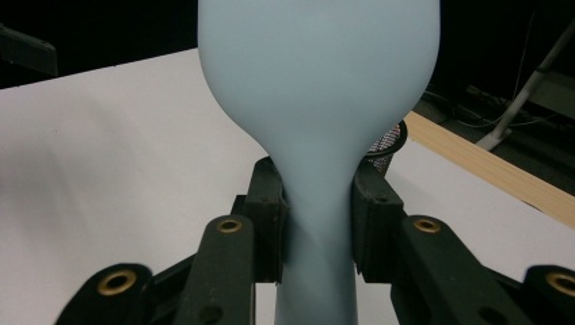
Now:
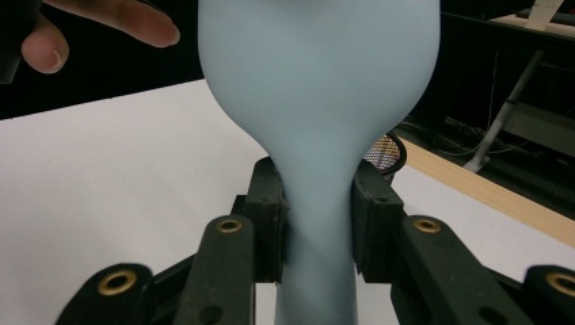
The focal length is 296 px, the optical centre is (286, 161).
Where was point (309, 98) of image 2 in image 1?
[277, 88]
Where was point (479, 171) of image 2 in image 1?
[497, 145]
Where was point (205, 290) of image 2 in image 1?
on the gripper
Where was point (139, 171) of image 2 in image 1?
[140, 143]
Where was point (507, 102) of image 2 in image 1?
[538, 70]
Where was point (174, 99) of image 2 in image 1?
[178, 68]
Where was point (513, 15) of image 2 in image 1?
out of view
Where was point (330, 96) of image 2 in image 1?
[299, 87]
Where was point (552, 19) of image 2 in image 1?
out of view
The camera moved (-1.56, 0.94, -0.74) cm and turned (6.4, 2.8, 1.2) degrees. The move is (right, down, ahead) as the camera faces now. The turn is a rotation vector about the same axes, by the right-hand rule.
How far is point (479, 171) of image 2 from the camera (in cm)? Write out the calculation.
Same point in image 1: (497, 145)
Lens distortion: small
With the camera's turn undone = (497, 145) rotated by (-6.4, -2.8, -1.2) degrees = (476, 174)
Shift in x = 476 - 479 = -3 px, too small to triangulate
Depth ~ 152.9 cm
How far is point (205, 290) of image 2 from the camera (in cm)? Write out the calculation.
Same point in image 1: it moves with the camera, so can't triangulate
Depth ~ 5.0 cm
